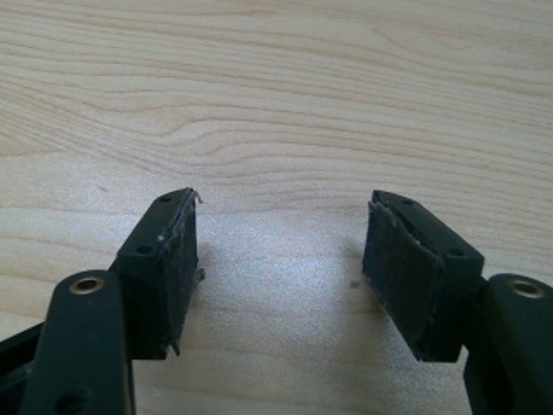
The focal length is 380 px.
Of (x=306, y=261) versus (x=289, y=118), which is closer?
(x=306, y=261)

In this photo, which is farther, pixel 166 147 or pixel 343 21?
pixel 343 21

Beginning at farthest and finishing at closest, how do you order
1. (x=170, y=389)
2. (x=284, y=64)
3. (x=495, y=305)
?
(x=284, y=64), (x=170, y=389), (x=495, y=305)

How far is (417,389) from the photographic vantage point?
0.315ft

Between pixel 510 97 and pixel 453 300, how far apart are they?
0.375 feet

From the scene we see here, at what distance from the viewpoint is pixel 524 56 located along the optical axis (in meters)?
0.16

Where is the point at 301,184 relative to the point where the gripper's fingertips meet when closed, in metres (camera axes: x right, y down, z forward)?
(0.007, -0.014, 0.011)

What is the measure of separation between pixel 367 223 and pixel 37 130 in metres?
0.12

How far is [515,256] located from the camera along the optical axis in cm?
11.6

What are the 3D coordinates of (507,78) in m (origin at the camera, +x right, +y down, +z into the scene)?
(0.091, -0.051, 0.155)

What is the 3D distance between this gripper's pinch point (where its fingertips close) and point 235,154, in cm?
3.2

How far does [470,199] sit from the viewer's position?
0.12 meters

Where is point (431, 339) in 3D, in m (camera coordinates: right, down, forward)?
(0.029, 0.025, 0.073)

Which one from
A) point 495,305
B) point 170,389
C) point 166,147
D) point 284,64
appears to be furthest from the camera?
point 284,64

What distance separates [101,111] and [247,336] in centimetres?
9.5

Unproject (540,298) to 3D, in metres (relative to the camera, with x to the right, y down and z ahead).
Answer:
(0.044, 0.015, 0.065)

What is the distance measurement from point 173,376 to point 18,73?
13.0 centimetres

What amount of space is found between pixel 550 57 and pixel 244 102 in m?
0.13

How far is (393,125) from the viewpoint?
13.9 cm

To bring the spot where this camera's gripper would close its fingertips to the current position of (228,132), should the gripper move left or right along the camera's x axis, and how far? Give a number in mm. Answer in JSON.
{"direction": "left", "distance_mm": 18}

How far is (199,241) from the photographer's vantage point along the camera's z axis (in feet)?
0.36

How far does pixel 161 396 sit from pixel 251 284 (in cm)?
3.6

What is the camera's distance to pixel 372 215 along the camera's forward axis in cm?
9.3

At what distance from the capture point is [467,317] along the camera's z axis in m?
0.07

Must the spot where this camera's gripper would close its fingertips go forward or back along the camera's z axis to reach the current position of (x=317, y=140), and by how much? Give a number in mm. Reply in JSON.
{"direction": "forward", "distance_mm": 20}

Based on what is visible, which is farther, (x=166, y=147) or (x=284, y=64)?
(x=284, y=64)

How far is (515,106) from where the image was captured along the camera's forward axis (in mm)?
147
